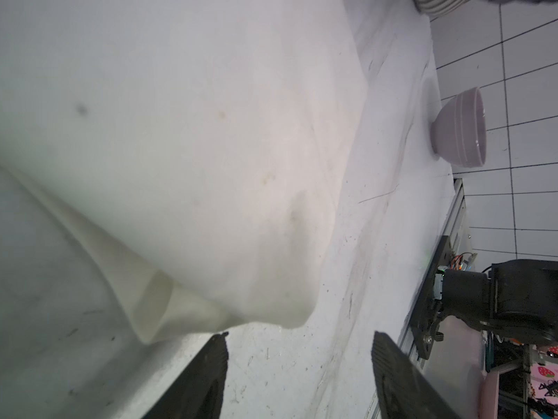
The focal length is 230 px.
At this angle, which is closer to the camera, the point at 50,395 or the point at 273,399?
the point at 50,395

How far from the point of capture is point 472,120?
1.039 ft

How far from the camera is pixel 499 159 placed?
449 mm

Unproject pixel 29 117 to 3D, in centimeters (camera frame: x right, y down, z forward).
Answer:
(-7.3, -2.5, 7.4)

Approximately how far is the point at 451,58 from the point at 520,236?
40.7cm

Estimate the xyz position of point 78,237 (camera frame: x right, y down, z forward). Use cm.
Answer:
(-6.6, 0.9, 8.2)

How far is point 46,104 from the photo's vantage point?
76 mm

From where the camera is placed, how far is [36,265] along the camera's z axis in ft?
0.250

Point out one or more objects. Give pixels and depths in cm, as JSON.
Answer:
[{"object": "pale lilac bowl", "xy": [461, 130], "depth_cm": 33.0}]

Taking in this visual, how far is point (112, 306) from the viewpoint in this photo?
87 millimetres

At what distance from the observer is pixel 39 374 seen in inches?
3.00

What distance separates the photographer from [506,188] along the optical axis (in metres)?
0.469

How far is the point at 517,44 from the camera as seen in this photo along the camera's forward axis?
14.39 inches

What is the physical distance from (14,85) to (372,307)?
0.256 metres

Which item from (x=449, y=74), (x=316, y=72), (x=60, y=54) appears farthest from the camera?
(x=449, y=74)

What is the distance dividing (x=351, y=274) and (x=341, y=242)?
32mm

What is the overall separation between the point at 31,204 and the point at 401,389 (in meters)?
0.120

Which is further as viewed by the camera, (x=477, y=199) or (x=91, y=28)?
(x=477, y=199)
